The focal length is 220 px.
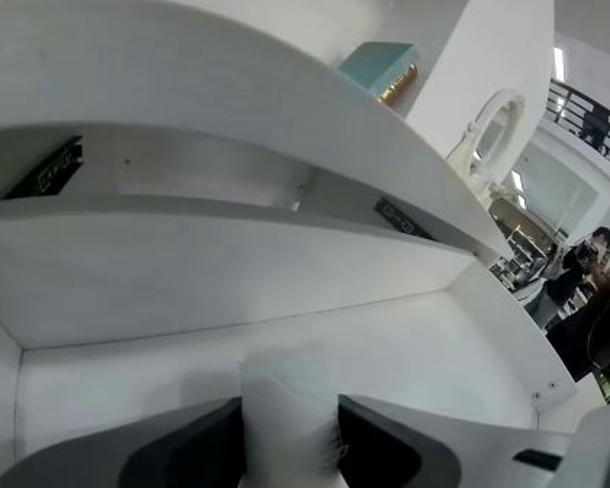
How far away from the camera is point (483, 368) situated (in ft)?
0.702

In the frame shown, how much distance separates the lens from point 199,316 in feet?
0.346

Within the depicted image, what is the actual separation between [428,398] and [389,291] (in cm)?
10.9

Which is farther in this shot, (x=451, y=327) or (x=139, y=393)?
(x=451, y=327)

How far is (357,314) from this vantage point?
0.190 meters

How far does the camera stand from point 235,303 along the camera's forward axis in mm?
114

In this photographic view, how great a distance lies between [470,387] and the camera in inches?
6.92

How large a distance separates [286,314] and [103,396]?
0.119m

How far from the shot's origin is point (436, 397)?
0.148 meters

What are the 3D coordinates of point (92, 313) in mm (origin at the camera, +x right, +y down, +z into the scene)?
(-94, 26, 68)

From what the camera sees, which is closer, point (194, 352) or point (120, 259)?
point (120, 259)

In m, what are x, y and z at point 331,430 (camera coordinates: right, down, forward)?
(0.012, 0.074, 0.067)

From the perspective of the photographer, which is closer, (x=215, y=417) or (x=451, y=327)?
(x=215, y=417)

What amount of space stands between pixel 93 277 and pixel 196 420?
0.067 metres

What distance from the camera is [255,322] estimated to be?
135 millimetres

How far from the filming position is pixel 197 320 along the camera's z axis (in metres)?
0.107

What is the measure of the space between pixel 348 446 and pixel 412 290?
0.745 ft

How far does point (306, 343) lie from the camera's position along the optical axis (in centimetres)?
13.9

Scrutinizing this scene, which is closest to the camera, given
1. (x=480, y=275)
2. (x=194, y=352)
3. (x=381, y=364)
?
(x=194, y=352)

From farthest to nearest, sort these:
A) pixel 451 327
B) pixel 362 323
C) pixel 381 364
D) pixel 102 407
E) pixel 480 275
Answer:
1. pixel 480 275
2. pixel 451 327
3. pixel 362 323
4. pixel 381 364
5. pixel 102 407

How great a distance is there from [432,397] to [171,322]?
0.211 metres

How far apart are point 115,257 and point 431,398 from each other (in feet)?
0.767

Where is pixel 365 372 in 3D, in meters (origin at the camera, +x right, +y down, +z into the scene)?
(0.047, 0.093, 0.140)
